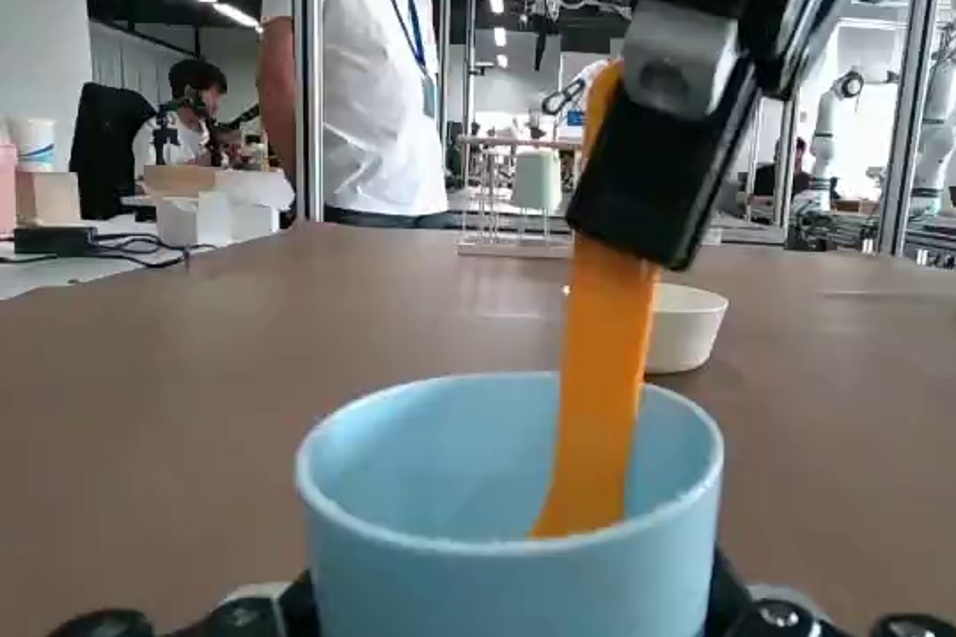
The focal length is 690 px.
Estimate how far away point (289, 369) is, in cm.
43.1
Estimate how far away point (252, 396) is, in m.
0.38
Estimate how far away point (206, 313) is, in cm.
57.2
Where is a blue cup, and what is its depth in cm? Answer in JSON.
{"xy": [506, 618], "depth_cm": 8.5}
